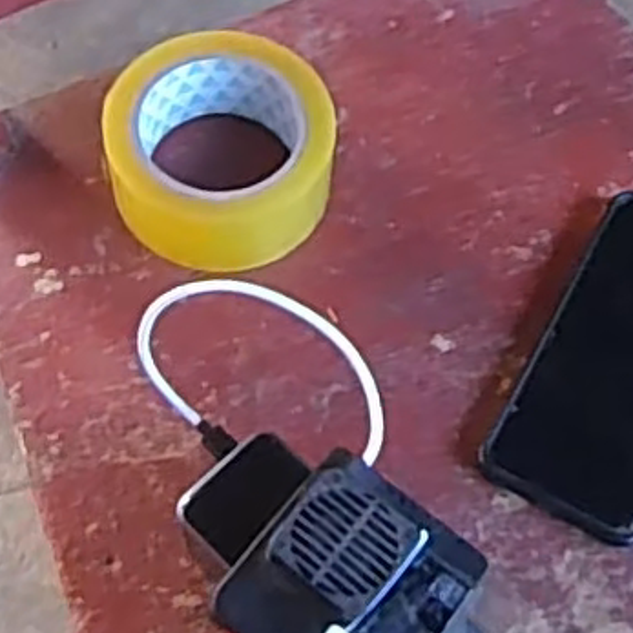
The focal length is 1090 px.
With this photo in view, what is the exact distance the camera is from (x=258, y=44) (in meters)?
0.525

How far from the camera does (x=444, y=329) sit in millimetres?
520

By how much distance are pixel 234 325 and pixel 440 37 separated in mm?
203

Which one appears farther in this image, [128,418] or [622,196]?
[622,196]

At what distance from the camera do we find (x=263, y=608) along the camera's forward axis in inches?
14.81

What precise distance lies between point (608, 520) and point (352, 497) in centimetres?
14.9

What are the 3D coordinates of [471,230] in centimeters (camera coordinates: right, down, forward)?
(7.6, -4.2, 54.2)

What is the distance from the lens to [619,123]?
0.578 metres

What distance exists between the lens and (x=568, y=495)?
47.8 cm

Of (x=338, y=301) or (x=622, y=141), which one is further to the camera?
(x=622, y=141)

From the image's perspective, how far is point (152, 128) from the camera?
1.778ft

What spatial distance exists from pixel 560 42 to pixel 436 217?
0.134 metres

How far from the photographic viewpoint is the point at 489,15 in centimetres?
60.6

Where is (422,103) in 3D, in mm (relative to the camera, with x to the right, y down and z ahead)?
(55, -111, 575)

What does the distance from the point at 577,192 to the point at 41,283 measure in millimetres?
271

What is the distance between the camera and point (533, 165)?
1.850 feet

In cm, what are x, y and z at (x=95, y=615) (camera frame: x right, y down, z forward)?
(-9.4, 12.8, 45.6)

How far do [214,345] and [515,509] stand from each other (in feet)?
0.514

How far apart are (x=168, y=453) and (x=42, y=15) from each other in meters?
0.796

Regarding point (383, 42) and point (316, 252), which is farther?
point (383, 42)

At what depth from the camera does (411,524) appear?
1.259 ft
